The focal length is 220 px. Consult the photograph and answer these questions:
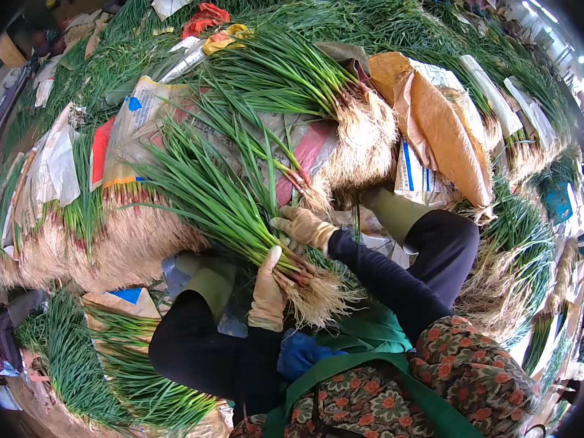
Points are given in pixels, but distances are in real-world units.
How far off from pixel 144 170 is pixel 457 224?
2.449ft

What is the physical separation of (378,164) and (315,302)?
0.445 metres

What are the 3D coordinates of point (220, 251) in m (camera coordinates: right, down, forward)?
(-0.223, 0.102, 0.669)

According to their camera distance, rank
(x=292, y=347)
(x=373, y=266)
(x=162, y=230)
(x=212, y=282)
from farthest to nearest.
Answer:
(x=162, y=230)
(x=212, y=282)
(x=373, y=266)
(x=292, y=347)

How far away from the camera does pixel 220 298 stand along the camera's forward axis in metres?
0.476

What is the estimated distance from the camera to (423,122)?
54.7 cm

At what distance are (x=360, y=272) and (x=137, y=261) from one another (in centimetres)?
59.9

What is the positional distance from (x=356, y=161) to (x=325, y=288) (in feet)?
1.261

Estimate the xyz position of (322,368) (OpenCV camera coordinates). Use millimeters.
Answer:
(42, 205, 258)

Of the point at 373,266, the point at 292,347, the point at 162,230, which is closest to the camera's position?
the point at 292,347

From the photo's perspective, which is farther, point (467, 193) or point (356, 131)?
point (467, 193)

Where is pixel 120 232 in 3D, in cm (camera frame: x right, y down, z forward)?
(-44.7, 3.4, 46.1)

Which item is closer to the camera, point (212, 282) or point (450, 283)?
point (450, 283)

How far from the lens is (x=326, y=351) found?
1.039 ft

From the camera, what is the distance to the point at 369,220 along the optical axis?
80.9 cm

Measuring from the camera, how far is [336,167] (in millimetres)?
597

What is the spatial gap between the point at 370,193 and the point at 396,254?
24.5cm

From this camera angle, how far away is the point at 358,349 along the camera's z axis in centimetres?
34.9

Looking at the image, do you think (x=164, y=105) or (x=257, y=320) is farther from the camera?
(x=164, y=105)

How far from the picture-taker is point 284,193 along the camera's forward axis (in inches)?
22.27

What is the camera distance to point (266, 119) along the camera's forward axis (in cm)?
57.0

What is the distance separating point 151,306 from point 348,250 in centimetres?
72.3

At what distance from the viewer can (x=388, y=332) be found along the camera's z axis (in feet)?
1.220
